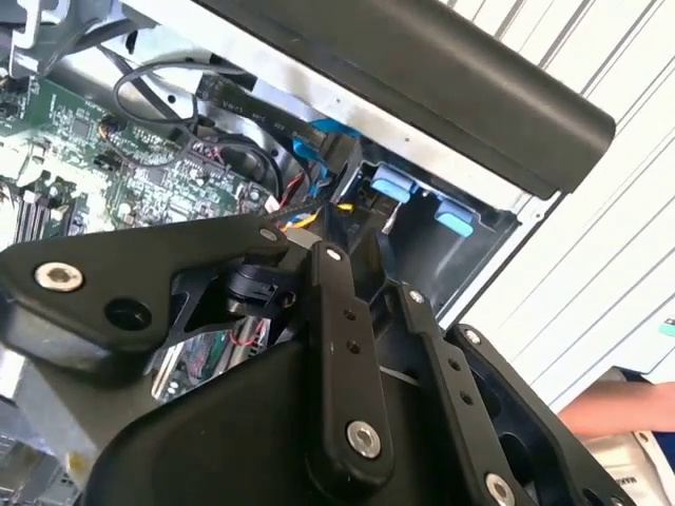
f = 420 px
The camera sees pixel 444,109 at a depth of 145 millimetres.
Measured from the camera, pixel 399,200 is 173 millimetres away.
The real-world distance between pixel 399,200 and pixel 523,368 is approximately 338 millimetres.
